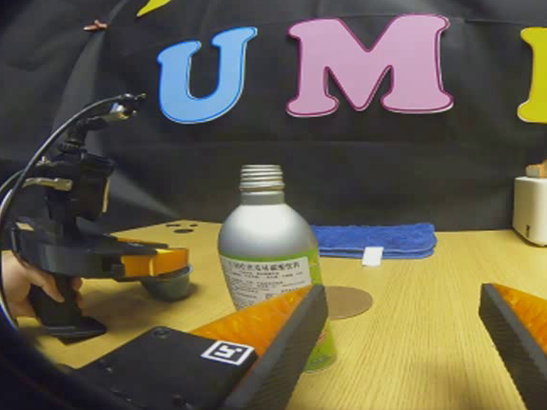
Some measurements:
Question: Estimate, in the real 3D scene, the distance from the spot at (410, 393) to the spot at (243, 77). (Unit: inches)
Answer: about 29 inches

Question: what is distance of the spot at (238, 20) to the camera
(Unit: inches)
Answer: about 25 inches

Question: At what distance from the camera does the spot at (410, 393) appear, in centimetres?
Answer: about 16 centimetres

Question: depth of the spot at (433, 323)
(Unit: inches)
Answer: about 10 inches

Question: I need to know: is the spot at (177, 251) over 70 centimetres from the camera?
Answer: no

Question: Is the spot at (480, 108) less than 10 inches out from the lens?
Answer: no

